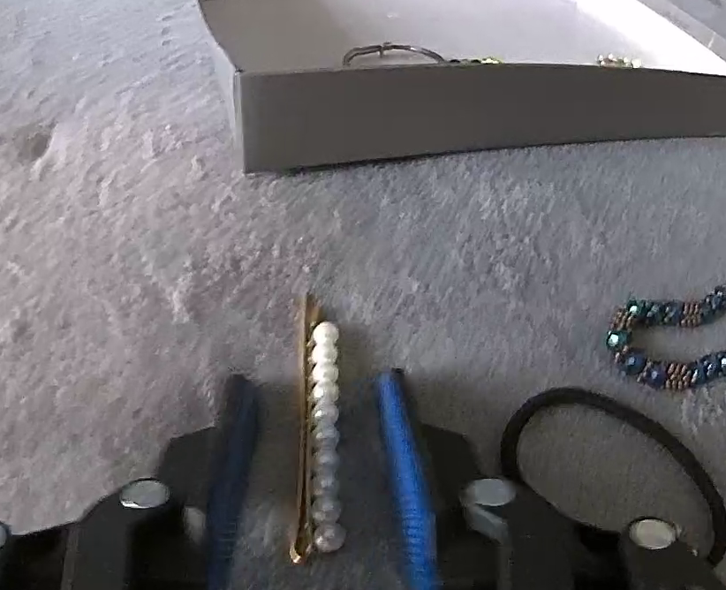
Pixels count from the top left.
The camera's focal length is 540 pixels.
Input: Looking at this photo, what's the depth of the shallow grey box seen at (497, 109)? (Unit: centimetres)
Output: 17.6
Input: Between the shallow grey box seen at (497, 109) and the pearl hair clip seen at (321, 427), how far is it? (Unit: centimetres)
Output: 12.4
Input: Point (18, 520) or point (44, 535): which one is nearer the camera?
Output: point (44, 535)
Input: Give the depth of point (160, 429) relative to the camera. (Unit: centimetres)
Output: 11.0
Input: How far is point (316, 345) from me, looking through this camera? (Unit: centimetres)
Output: 12.9
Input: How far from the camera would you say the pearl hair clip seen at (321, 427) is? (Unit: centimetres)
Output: 11.5
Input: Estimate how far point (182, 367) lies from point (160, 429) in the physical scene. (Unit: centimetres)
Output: 1.7
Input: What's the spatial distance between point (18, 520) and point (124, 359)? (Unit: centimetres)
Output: 4.7
